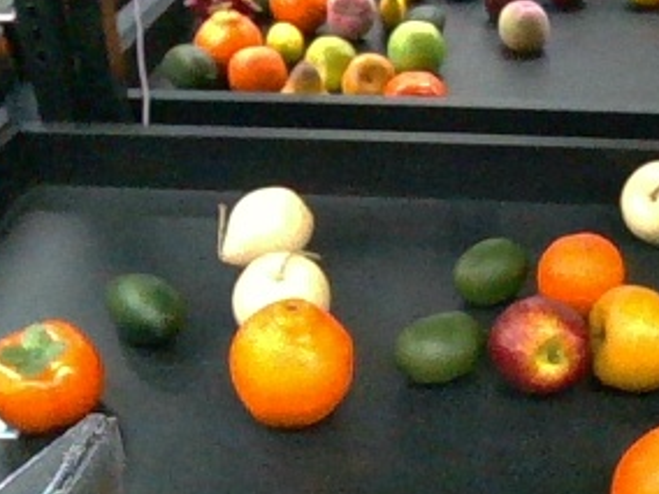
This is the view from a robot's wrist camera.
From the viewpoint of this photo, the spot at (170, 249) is 39.1 inches away.
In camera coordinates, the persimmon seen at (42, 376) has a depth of 28.6 inches.
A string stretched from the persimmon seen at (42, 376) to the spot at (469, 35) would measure 42.7 inches.
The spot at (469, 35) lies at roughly 62.6 inches from the camera.
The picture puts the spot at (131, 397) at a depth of 31.3 inches.
